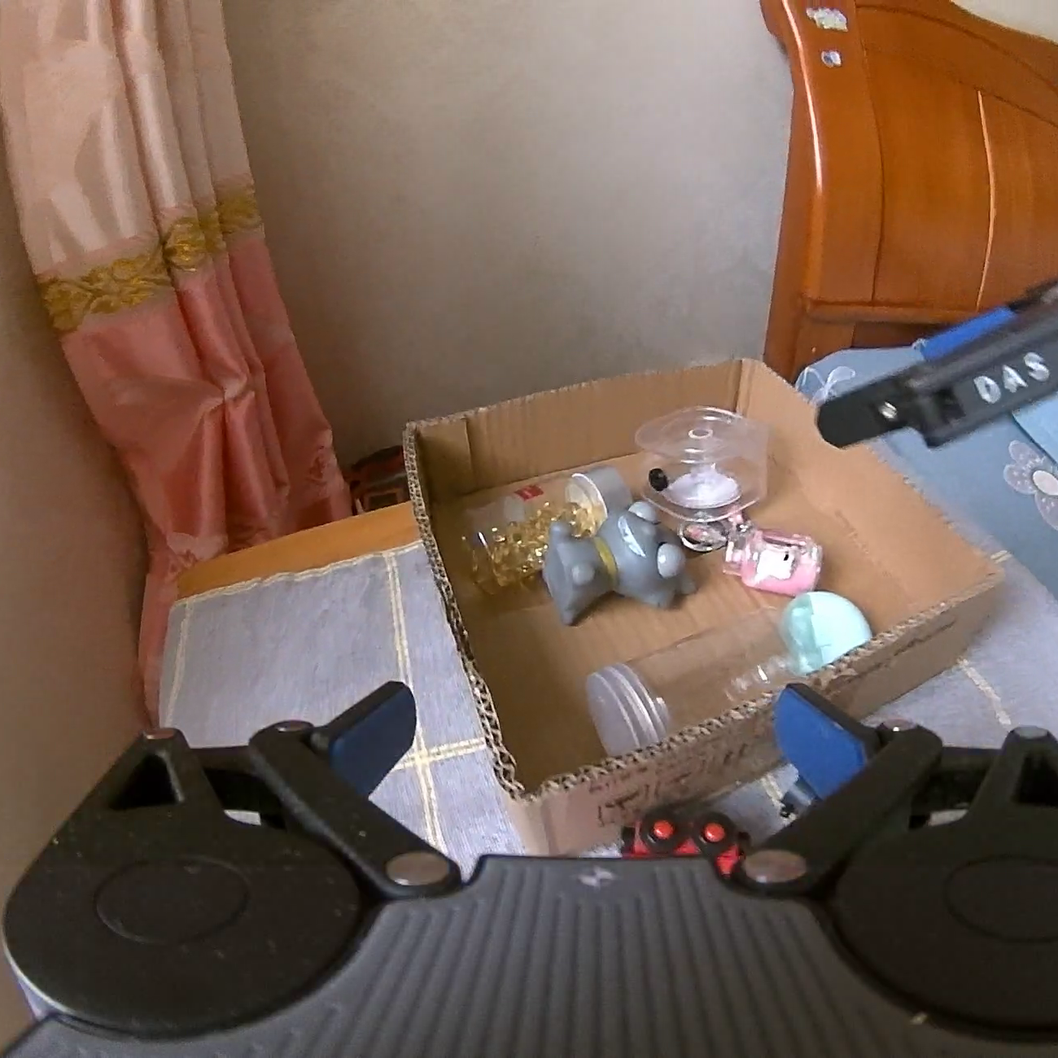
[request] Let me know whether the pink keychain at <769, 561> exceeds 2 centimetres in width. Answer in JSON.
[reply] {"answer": true}
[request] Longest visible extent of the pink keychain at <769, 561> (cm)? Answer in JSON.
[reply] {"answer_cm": 5.3}
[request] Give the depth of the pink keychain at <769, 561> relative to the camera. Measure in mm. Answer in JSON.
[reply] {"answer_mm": 312}
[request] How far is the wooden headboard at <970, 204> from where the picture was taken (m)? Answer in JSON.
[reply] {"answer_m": 0.698}
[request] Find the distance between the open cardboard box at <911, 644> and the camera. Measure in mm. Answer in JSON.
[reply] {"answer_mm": 239}
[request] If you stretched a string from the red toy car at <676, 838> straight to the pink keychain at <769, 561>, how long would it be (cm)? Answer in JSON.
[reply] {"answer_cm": 15.5}
